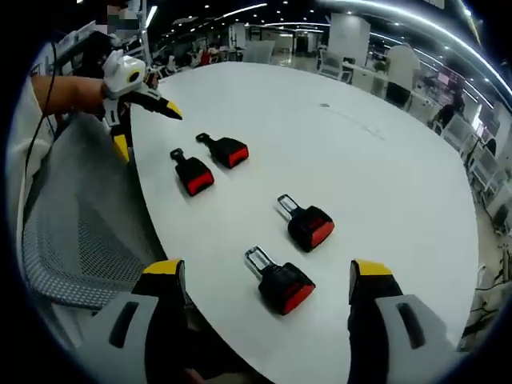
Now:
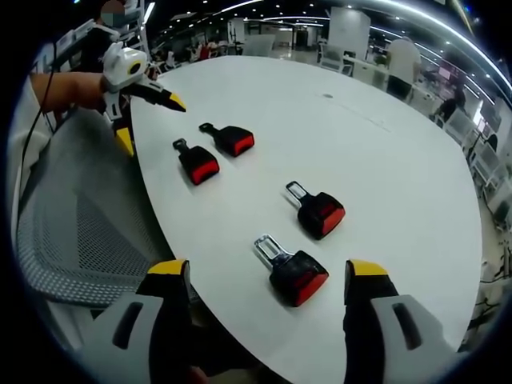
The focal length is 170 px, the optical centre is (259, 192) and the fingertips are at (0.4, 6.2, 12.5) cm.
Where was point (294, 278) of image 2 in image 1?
[282, 288]
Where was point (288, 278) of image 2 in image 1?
[276, 288]
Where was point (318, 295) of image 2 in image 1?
[305, 305]
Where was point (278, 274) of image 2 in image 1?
[267, 283]
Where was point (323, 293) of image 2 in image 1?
[310, 303]
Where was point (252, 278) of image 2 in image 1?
[243, 286]
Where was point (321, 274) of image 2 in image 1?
[307, 285]
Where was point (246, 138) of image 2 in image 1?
[240, 150]
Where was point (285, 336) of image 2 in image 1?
[274, 343]
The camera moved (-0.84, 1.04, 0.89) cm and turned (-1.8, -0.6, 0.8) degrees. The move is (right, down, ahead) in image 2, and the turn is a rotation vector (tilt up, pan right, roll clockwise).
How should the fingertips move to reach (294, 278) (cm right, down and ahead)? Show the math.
In image 1: (282, 288)
Lens distortion: too large to triangulate
Depth ≈ 15.3 cm
Right of the camera ≈ 3.4 cm
Down from the camera ≈ 8.8 cm
From the fingertips = (right, down, depth) - fingertips = (3.4, 8.8, 15.3) - (0.4, 6.2, 12.5) = (3.0, 2.6, 2.8) cm
Would the fingertips close on that exact spot? no
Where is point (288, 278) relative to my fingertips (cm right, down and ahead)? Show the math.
In image 1: (276, 288)
Lens distortion: too large to triangulate
Depth ≈ 15.5 cm
Right of the camera ≈ 2.9 cm
Down from the camera ≈ 8.8 cm
From the fingertips = (right, down, depth) - fingertips = (2.9, 8.8, 15.5) - (0.4, 6.2, 12.5) = (2.5, 2.6, 3.0) cm
Would the fingertips close on that exact spot? no
